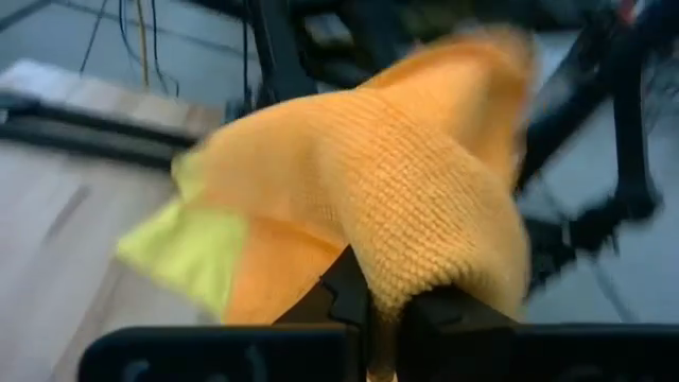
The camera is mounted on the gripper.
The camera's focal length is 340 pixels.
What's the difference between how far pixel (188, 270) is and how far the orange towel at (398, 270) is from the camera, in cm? 30.4
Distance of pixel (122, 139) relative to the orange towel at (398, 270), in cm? 52.1
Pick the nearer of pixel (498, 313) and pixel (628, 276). pixel (498, 313)
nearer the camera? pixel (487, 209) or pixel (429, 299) pixel (429, 299)
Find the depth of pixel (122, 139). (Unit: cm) 47.6
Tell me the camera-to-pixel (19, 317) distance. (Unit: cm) 30.6
